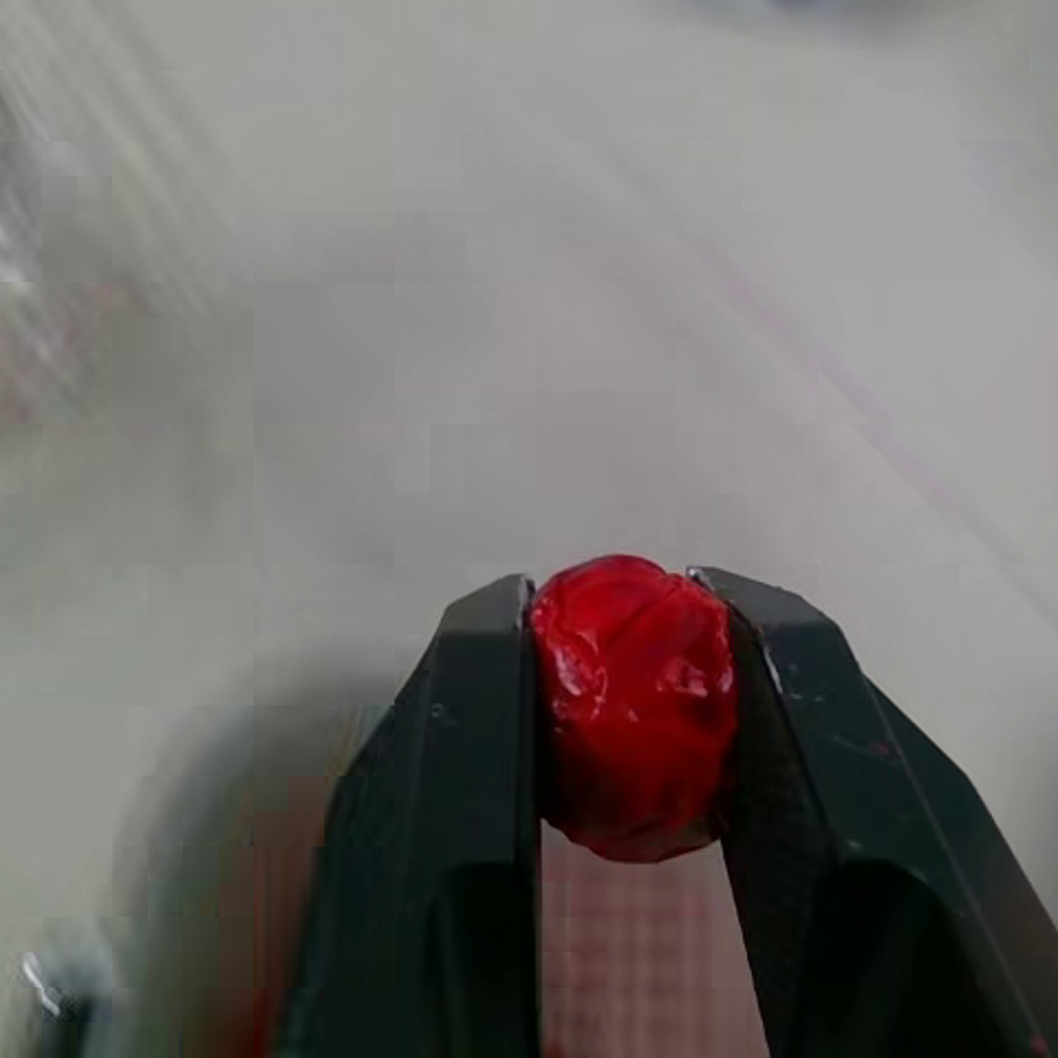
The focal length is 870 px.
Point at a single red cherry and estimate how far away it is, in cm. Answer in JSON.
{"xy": [635, 702], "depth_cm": 7.3}
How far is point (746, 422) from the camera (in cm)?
28.2
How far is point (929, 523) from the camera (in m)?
0.28
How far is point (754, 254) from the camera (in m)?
0.31
